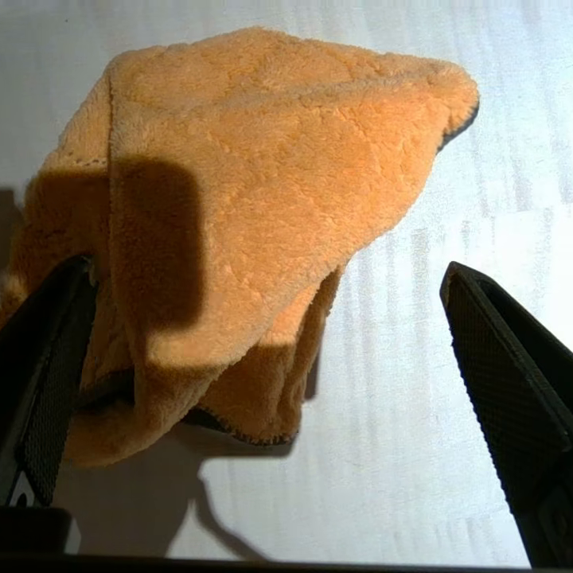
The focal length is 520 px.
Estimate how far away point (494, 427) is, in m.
0.099
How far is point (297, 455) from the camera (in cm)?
23.3
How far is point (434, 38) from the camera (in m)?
0.213
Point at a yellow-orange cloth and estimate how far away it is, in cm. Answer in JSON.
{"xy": [261, 206], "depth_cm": 14.1}
